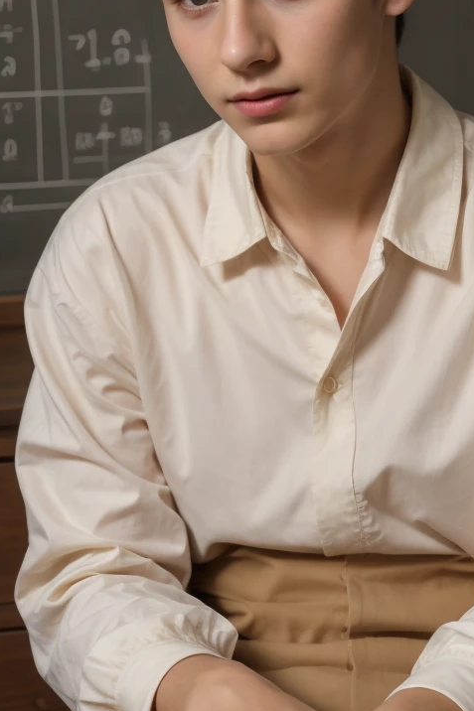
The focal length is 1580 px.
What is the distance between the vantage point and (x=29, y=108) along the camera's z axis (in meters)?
2.28

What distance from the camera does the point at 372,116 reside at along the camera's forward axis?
1510 mm

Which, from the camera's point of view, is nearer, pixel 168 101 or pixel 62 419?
pixel 62 419

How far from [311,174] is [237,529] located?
35 cm

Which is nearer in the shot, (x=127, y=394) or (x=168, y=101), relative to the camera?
(x=127, y=394)

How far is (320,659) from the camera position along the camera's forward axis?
1495 mm

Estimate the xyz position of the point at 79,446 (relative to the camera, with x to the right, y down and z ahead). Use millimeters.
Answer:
(-147, 84, 1483)

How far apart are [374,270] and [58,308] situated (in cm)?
30

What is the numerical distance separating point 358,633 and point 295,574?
0.08 m

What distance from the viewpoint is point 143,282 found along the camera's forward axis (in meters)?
1.51

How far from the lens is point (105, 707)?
4.44 ft

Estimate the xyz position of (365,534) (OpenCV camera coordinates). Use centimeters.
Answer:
(12, 17, 149)

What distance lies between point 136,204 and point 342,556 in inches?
15.4

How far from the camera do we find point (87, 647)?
4.45ft

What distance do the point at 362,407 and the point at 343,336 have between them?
0.07m

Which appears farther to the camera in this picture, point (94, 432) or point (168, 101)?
point (168, 101)

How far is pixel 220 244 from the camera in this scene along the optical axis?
4.91ft

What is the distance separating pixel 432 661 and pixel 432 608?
224 millimetres

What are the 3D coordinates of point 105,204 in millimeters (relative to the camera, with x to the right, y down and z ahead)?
(-127, -147, 1526)

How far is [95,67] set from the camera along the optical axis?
2309 mm

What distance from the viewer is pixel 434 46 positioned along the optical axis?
2.49 metres
